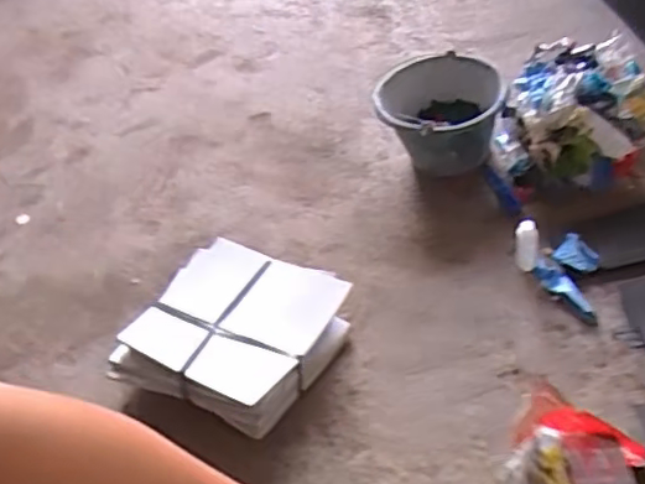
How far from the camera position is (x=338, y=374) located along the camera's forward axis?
43.98 inches

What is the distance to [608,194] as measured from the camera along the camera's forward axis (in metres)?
1.228

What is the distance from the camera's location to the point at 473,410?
1.047 metres

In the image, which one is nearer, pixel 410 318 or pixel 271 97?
pixel 410 318

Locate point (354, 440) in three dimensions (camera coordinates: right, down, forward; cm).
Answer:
(4.9, 28.4, 105.0)

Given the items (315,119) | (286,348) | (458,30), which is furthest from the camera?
(458,30)

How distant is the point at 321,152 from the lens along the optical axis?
1.515 meters

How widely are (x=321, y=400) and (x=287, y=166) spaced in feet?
1.892

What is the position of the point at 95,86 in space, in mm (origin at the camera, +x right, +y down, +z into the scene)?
(-574, -403, 1899)

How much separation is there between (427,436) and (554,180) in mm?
529

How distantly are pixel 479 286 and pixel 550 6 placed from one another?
96.8 cm

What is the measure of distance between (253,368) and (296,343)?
0.071 m

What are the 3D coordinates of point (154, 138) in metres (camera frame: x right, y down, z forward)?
(-0.373, -0.236, 1.653)

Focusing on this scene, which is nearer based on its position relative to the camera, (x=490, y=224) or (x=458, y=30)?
(x=490, y=224)

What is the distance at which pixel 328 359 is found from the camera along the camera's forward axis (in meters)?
1.140

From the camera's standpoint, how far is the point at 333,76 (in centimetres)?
164.0

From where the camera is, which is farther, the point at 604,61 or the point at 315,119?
the point at 315,119

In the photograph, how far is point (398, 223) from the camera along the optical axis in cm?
131.8

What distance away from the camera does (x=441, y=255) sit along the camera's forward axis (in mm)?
1245

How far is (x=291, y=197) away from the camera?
1.429 meters

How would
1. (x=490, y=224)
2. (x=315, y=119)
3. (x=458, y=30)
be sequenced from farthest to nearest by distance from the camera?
(x=458, y=30) → (x=315, y=119) → (x=490, y=224)

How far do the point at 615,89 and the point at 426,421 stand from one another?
0.677 metres

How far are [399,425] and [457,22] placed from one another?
112.5 centimetres
